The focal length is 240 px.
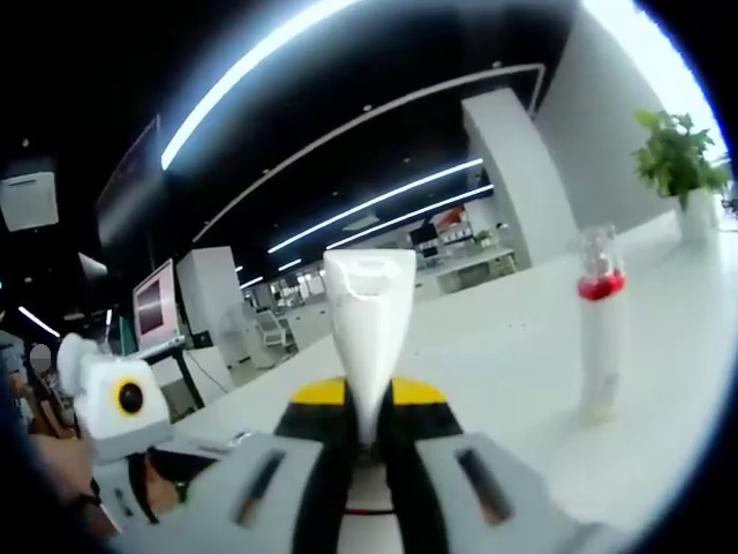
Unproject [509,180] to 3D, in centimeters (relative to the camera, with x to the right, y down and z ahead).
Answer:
(149.1, -98.2, 210.6)

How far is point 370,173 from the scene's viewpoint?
3.839 meters

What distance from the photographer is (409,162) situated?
12.061 ft

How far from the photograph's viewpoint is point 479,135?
222.8 centimetres

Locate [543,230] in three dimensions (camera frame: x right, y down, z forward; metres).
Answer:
(1.840, -0.455, 2.017)

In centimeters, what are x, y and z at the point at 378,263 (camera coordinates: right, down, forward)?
(0.4, -0.4, 9.3)

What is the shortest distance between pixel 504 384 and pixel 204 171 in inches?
132.66

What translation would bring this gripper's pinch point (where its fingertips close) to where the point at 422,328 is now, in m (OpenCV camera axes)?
(0.141, 0.096, 0.522)

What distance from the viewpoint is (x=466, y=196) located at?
451.8 centimetres

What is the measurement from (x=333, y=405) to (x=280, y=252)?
554.5 cm

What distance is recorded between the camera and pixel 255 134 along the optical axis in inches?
83.77

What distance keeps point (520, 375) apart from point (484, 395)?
0.185 ft

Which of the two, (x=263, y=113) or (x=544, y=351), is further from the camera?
(x=263, y=113)

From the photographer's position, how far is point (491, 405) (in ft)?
0.720

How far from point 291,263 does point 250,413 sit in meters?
5.167

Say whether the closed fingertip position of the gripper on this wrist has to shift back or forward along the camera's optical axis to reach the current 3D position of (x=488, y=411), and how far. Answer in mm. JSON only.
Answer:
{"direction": "forward", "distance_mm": 85}

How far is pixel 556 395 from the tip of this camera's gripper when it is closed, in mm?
209

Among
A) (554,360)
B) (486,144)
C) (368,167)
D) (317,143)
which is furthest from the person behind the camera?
(368,167)

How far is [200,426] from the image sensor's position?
333mm

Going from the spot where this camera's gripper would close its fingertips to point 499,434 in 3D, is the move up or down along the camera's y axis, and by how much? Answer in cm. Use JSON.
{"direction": "down", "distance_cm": 9.9}

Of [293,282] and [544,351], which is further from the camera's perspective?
[293,282]

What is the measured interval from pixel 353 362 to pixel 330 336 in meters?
0.904

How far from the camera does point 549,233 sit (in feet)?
6.544

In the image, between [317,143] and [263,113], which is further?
[317,143]

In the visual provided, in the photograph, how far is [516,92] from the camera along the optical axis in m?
2.045

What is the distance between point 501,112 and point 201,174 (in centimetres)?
367.9

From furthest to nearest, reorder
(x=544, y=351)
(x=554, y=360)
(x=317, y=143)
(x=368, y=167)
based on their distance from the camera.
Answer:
(x=368, y=167) → (x=317, y=143) → (x=544, y=351) → (x=554, y=360)
